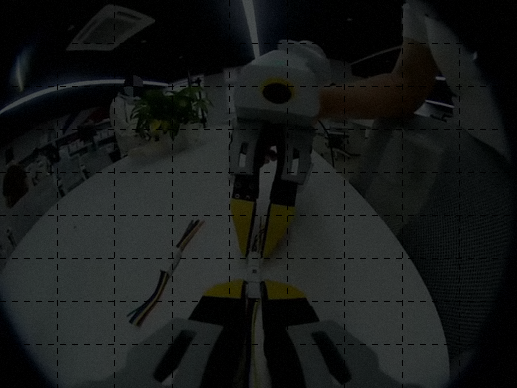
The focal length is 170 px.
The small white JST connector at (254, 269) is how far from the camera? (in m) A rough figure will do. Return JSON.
{"result_m": 0.13}

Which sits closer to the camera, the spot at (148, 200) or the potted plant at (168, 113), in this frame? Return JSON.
{"result": "spot at (148, 200)"}

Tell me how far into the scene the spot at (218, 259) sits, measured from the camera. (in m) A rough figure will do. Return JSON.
{"result_m": 0.17}

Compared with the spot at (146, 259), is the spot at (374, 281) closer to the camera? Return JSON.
{"result": true}

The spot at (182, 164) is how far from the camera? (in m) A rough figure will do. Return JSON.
{"result_m": 0.48}

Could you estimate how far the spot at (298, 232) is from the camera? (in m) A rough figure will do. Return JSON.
{"result_m": 0.19}

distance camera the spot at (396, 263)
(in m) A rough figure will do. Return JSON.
{"result_m": 0.13}

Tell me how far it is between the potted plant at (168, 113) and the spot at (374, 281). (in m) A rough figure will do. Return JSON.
{"result_m": 0.77}

